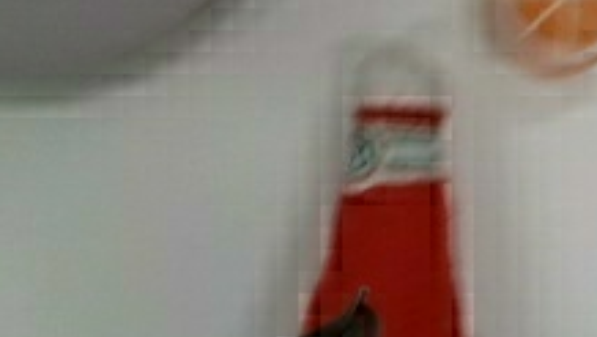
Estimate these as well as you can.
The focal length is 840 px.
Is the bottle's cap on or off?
The cap appears to be on.

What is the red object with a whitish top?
Probably a ketchup bottle

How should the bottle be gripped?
Grip it gently around its sides so that it isn't squeezed too hard.

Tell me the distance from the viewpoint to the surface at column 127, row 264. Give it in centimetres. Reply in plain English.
The estimated depth of the surface at column 127, row 264 from the camera is 30.9 cm.

